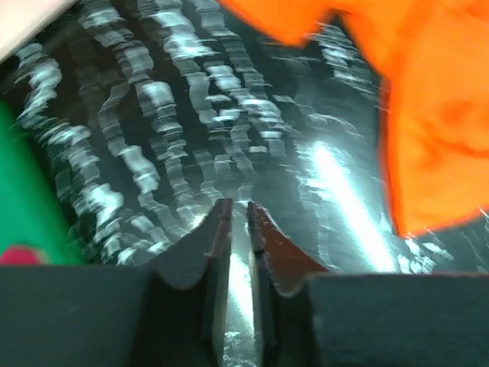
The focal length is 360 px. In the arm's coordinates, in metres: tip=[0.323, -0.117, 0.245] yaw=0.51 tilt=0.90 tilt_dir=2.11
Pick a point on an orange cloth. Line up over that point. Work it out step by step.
Orange cloth: at (439, 10)
Spot straight below the gripper: (247, 188)
Offset right in the picture ~ 0.193 m
Offset up in the picture ~ 0.185 m
Picture right, in the arm's axes = (cos(yaw), sin(yaw)) = (cos(0.51), sin(0.51)) = (0.873, 0.488)
Picture up, in the arm's axes = (-sin(yaw), cos(yaw)) = (-0.488, 0.873)
Move = offset right * picture right + offset up * picture up = 0.193 * (0.873, 0.488) + 0.185 * (-0.488, 0.873) = (0.078, 0.256) m
New position = tip + move = (0.323, -0.117) + (0.078, 0.256) = (0.401, 0.139) m
Length of the move = sqrt(0.078**2 + 0.256**2) = 0.268 m
Already lined up (within 0.02 m)? 0.268 >= 0.02, so no
